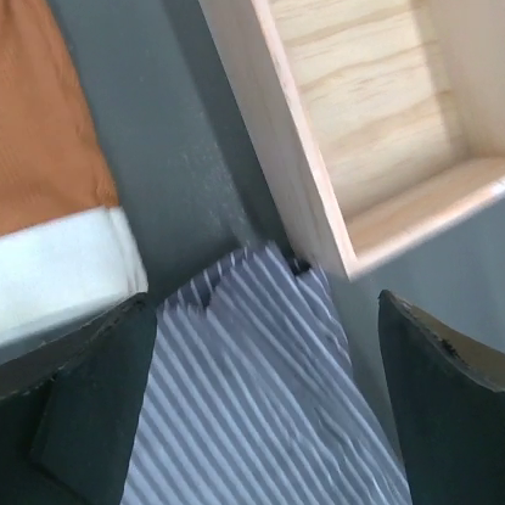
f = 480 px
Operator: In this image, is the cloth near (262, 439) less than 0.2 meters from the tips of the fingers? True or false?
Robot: True.
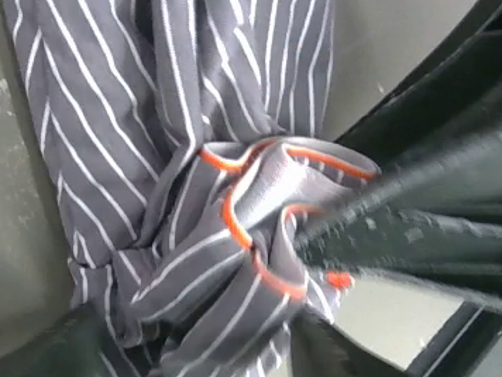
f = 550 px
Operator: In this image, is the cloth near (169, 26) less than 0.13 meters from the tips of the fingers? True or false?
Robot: True.
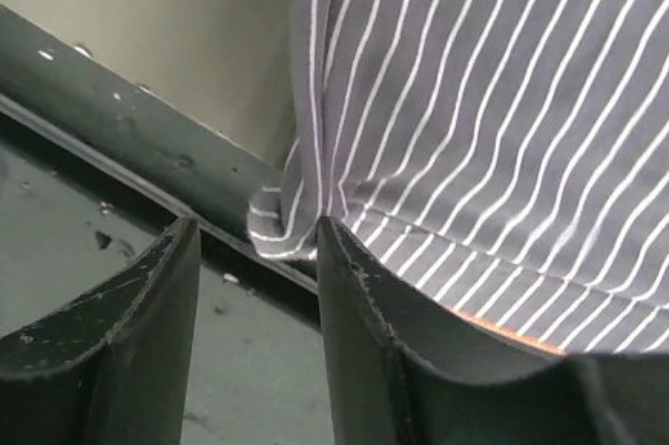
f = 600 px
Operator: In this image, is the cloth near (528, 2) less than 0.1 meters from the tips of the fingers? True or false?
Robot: True.
